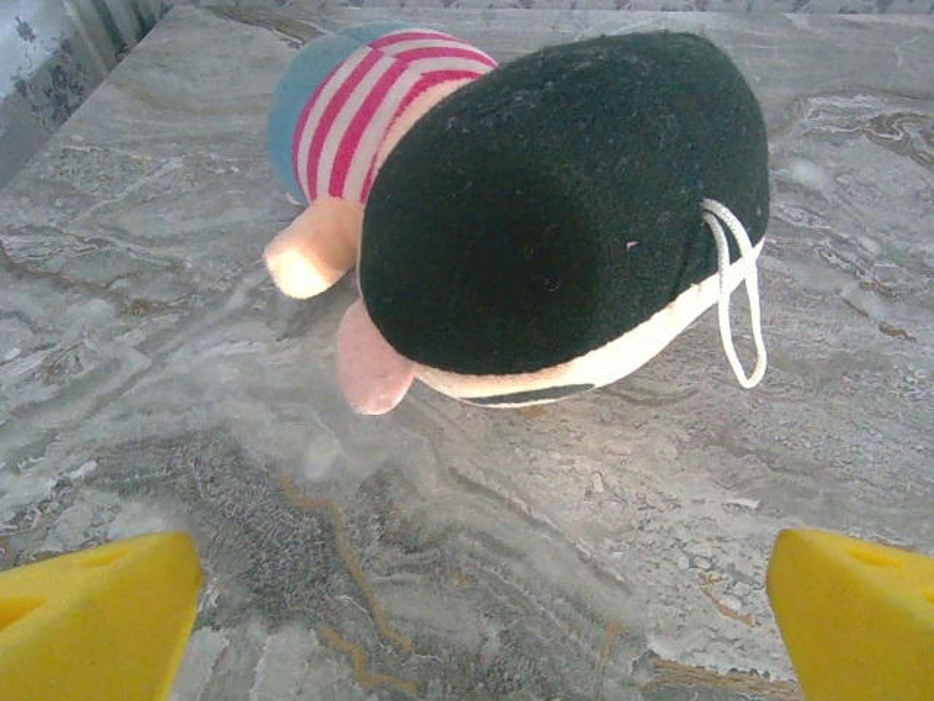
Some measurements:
Query: If I want the fingers aimed exactly at the dark plush toy @ (555, 205), how do I shift them without going forward? (in cm)
Result: Needs 1 cm to the right and 5 cm up to point at the dark plush toy @ (555, 205).
Query: Tell me the along-axis distance from the gripper's tips to the dark plush toy @ (555, 205). (in cm)
Result: Looks like 4 cm.
